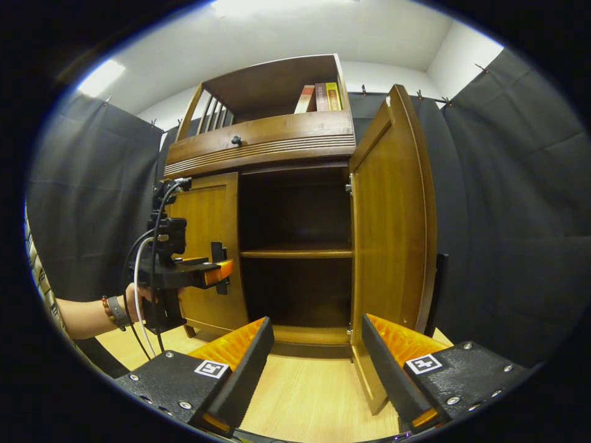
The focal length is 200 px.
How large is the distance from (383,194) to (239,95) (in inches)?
33.69

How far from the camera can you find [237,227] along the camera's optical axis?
1.406 ft

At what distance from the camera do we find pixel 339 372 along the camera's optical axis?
37.4cm

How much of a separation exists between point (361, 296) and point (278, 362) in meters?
0.38

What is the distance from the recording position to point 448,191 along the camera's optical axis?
26.69 inches

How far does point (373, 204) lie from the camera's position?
0.853 ft

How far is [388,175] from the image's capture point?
18.7 cm

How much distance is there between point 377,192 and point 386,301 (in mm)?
154

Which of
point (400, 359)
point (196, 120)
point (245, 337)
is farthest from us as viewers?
point (196, 120)

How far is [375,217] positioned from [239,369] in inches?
9.67

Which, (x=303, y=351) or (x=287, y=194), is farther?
(x=287, y=194)

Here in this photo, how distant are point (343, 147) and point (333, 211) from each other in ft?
1.36

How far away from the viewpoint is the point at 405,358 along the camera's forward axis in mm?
65

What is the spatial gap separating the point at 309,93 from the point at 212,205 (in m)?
0.57

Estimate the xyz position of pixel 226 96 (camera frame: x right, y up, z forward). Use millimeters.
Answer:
(-326, 647, 683)

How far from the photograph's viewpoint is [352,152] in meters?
0.38

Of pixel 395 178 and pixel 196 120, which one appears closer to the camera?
pixel 395 178

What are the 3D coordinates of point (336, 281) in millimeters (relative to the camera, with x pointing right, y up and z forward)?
(167, -282, 766)

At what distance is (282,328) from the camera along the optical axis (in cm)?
53.0

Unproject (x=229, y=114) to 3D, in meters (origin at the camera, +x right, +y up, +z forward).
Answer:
(-0.365, 0.651, 0.863)

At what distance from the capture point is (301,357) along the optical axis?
472 mm

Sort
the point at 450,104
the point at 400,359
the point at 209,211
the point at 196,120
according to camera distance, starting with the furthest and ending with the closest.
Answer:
the point at 196,120, the point at 450,104, the point at 209,211, the point at 400,359

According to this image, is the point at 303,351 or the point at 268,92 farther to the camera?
the point at 268,92
